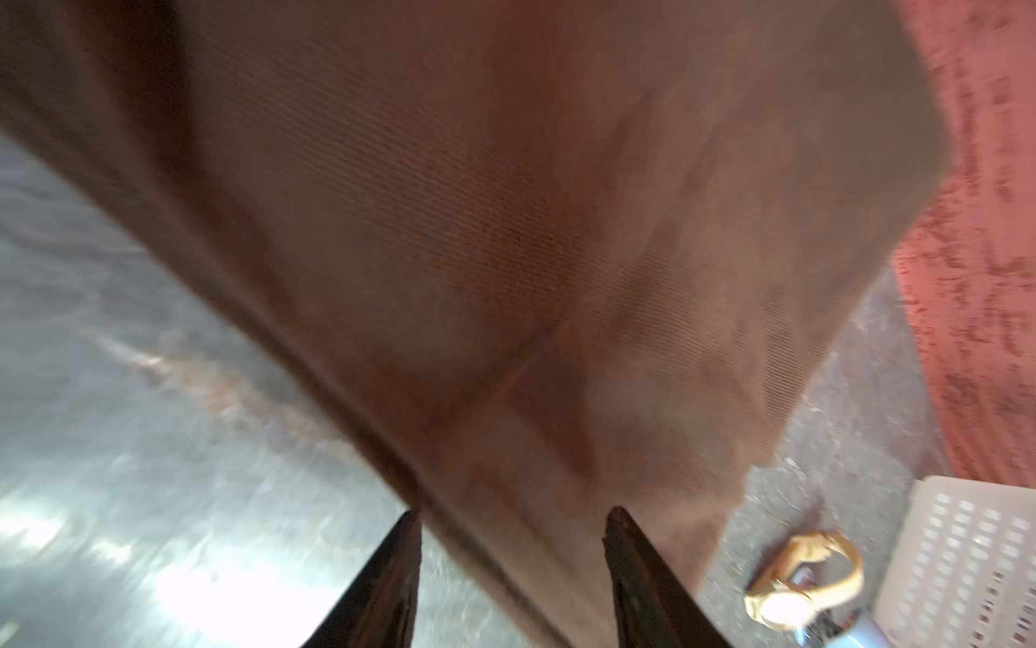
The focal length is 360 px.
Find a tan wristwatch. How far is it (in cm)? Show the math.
Position in the image: (785, 606)
Edge pixels: (747, 612), (856, 548)
Size in the image = √((856 − 747)² + (612 − 548)²) = 126 px
True size ≈ 7.9 cm
Distance = focal length × true size ÷ size in the image = 360 × 7.9 ÷ 126 = 22.6 cm
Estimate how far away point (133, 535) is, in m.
0.092
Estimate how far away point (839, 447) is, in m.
0.264
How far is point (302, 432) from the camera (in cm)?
10.6
